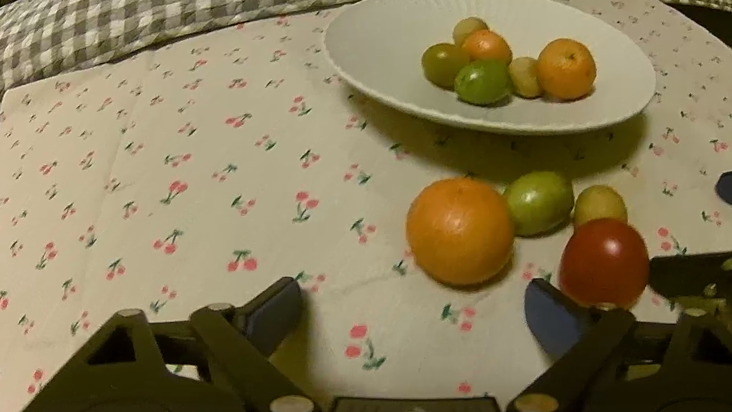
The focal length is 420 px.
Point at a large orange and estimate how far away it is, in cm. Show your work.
Position in the image: (461, 233)
Edge pixels: (406, 231), (513, 231)
Apparent size = 513 - 406 = 107 px
Real size ~ 3.9 cm
Distance from the camera = focal length * real size / apparent size = 420 * 3.9 / 107 = 15.3 cm
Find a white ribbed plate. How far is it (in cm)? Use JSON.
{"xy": [377, 39], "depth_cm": 26.9}
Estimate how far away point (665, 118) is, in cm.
25.7
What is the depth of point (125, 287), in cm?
15.1
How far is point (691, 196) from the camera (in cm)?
19.8
